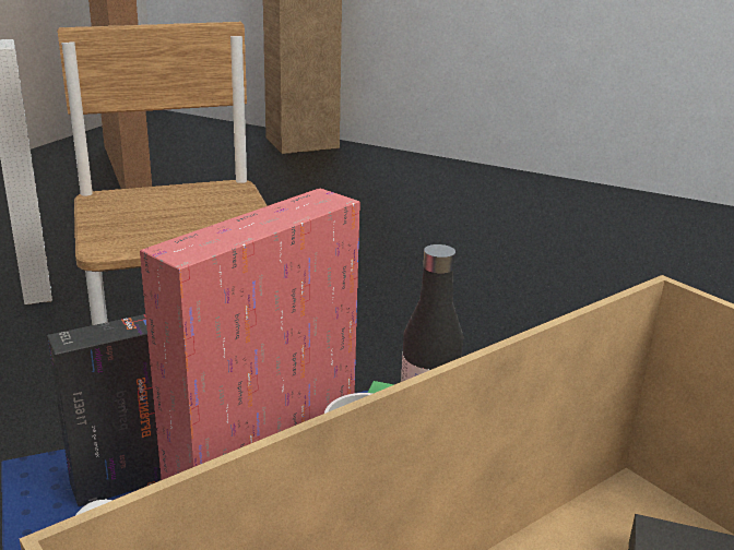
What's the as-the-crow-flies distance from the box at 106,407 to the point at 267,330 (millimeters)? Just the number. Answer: 174
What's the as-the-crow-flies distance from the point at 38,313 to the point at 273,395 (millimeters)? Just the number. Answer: 1842
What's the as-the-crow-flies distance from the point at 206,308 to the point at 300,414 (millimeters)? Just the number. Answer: 191
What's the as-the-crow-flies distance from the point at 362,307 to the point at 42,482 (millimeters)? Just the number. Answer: 1706
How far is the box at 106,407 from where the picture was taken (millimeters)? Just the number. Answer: 773
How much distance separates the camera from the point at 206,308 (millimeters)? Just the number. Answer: 679
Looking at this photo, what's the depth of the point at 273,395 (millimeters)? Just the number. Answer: 780
